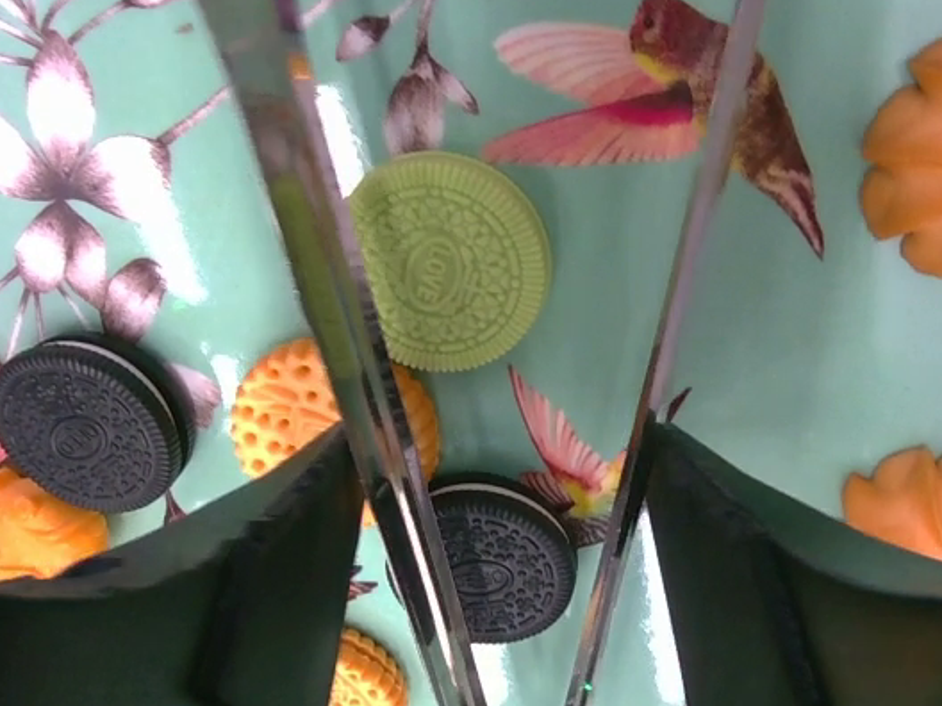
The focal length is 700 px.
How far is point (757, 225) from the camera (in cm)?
13.4
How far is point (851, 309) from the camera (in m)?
0.139
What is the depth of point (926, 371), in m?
0.143
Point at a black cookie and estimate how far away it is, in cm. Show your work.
Pixel: (88, 416)
Endpoints: (11, 362), (175, 476)
Span in pixels = √((175 - 11)² + (476 - 362)²) = 200 px
Real span ≈ 4.4 cm
Distance = focal length × real span / span in pixels = 700 × 4.4 / 200 = 15.4 cm
